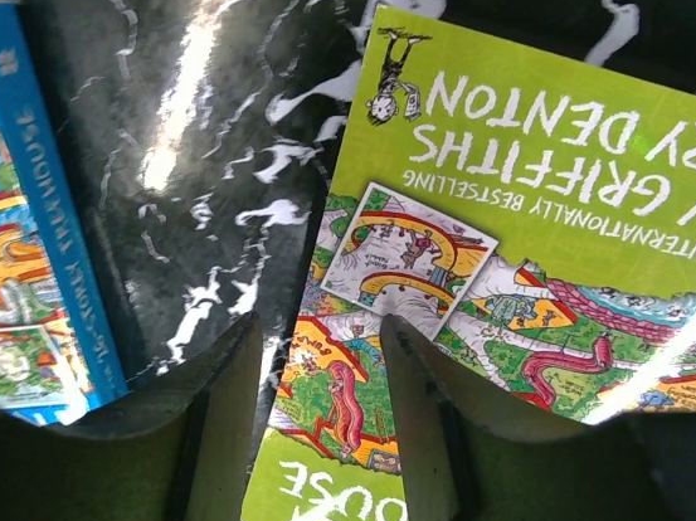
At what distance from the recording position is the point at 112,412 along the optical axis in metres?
0.07

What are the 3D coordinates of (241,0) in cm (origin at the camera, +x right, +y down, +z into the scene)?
(-2.8, -6.9, 12.9)

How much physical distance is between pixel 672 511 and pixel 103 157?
0.531ft

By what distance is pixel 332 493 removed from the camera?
19.2 cm

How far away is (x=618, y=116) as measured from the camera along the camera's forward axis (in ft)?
0.42

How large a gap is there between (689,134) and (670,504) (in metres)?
0.13

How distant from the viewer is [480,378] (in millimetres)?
97

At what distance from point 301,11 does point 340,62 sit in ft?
0.05

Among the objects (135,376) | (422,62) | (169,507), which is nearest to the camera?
(169,507)

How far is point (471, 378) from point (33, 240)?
0.13 meters

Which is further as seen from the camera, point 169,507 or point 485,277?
point 485,277

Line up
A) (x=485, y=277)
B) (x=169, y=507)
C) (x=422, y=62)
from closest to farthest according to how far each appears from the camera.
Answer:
(x=169, y=507), (x=422, y=62), (x=485, y=277)

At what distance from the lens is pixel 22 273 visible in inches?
5.86

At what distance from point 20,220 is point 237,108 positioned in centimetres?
7.1

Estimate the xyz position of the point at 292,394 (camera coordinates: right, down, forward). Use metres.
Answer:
(-0.020, 0.049, 0.179)

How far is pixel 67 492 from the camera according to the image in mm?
43

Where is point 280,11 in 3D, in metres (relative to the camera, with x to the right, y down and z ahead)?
(-0.018, -0.067, 0.130)

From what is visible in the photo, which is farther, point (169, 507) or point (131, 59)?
point (131, 59)

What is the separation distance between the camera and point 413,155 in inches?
5.41

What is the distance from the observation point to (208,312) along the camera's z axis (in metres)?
0.18

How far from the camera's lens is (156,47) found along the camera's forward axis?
13.5cm

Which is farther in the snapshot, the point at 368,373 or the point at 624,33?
the point at 368,373

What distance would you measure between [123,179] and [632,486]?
15.7 cm
